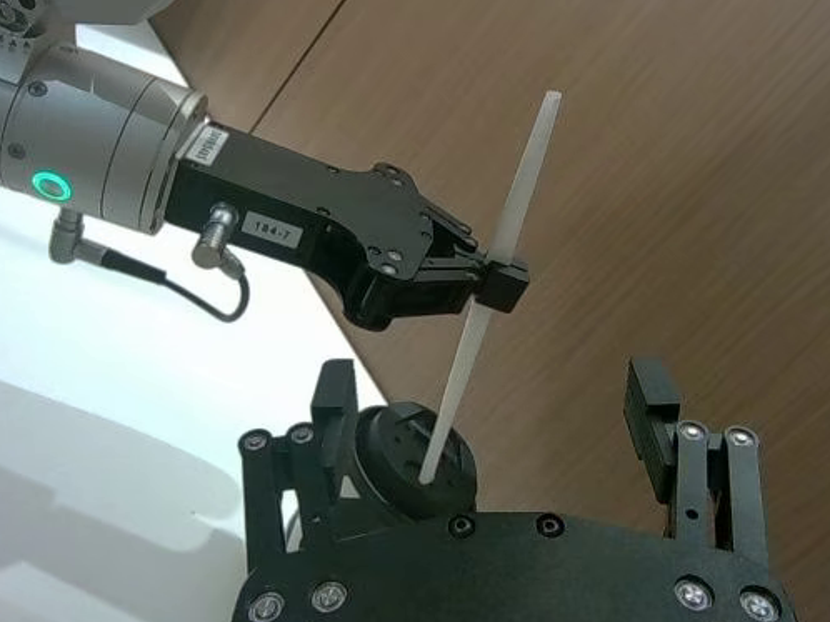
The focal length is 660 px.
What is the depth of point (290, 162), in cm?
26.0
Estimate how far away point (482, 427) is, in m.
0.54
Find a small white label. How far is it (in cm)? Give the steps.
Position in the image: (260, 225)
Endpoints: (243, 220), (299, 239)
Apparent span = √((299 − 243)² + (239 − 220)²) = 59 px
True span ≈ 2.1 cm
Depth = focal length × true span / apparent span = 660 × 2.1 / 59 = 23.5 cm
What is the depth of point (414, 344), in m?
0.59
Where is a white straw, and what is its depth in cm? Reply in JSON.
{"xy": [502, 249], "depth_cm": 27.4}
